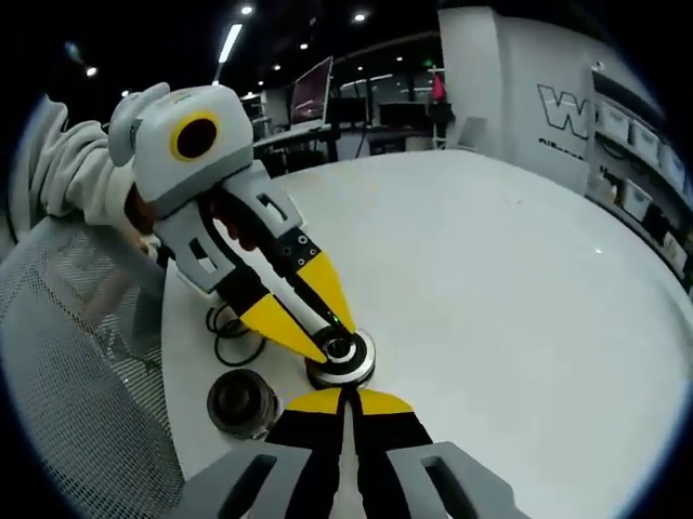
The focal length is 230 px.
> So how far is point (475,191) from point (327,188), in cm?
Looks like 29.5 centimetres.
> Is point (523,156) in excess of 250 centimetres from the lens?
no
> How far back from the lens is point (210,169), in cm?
10.2 centimetres from the camera.
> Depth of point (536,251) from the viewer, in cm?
Close to 22.1 centimetres.
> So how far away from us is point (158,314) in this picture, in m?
It's about 0.212 metres away.
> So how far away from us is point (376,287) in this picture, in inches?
About 7.6 inches.
